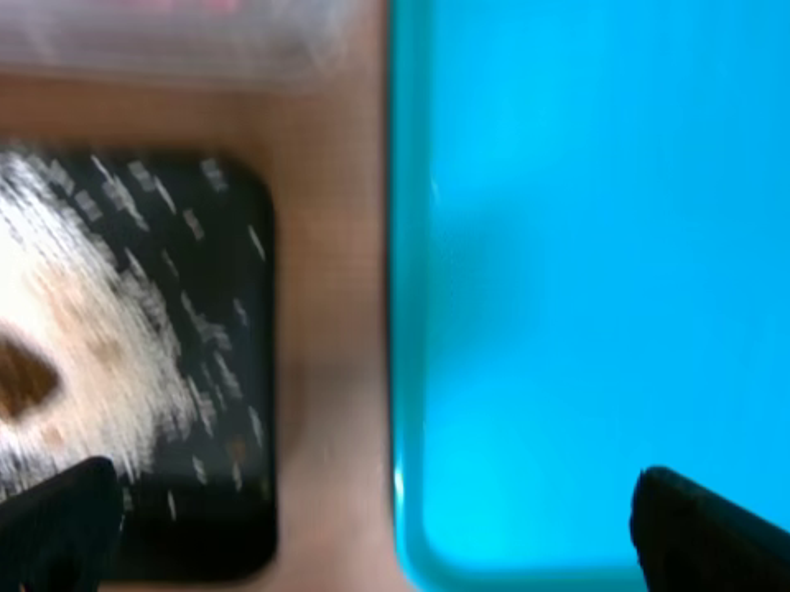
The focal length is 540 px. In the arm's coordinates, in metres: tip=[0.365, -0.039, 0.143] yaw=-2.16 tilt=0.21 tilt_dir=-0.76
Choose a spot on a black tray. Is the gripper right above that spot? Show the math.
Black tray: pixel (209, 545)
Where the gripper would land: (364, 291)
Gap right in the picture ≈ -0.074 m
Gap up in the picture ≈ -0.123 m
Picture right, in the arm's axes = (cos(yaw), sin(yaw)) = (cos(-2.16), sin(-2.16)) = (-0.556, -0.831)
Picture up, in the arm's axes = (-sin(yaw), cos(yaw)) = (0.831, -0.556)
Move = gap right * picture right + gap up * picture up = -0.074 * (-0.556, -0.831) + (-0.123) * (0.831, -0.556) = (-0.061, 0.130) m
Goal = tip + move = (0.365, -0.039) + (-0.061, 0.130) = (0.304, 0.091) m
Length of the move = sqrt((-0.061)^2 + 0.130^2) = 0.144 m
Lined up (within 0.02 m)? 0.144 >= 0.02, so no
